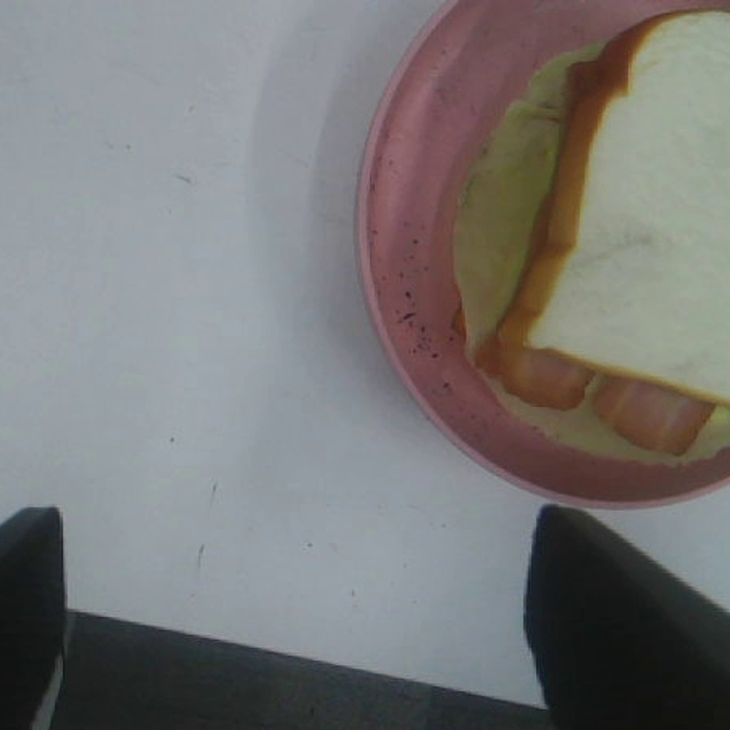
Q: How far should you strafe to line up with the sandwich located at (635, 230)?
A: Right: 11.6 cm.
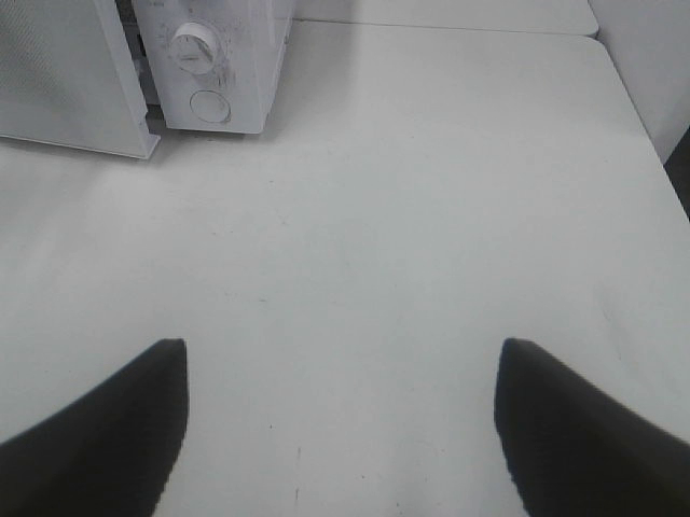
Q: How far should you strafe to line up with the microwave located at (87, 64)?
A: Left: 20.4 cm.
